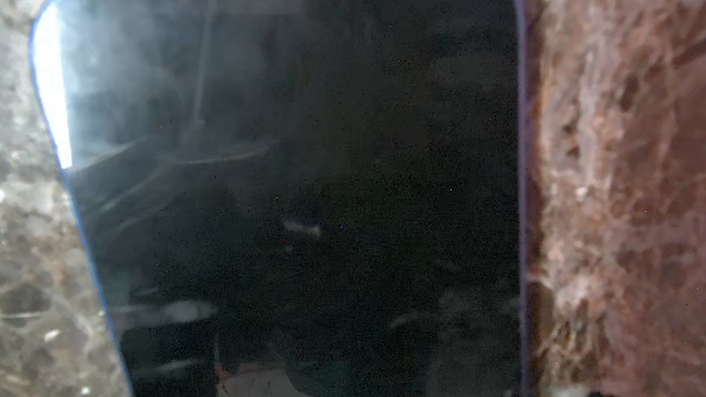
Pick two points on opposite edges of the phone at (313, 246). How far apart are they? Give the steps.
Physical span ~ 7.1 cm
Endpoints: (86, 249), (523, 244)
Span in the image = sqrt((523 - 86)**2 + (249 - 244)**2) = 437 px
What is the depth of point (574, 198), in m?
0.081
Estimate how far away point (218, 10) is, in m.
0.064
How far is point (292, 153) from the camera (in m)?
0.070
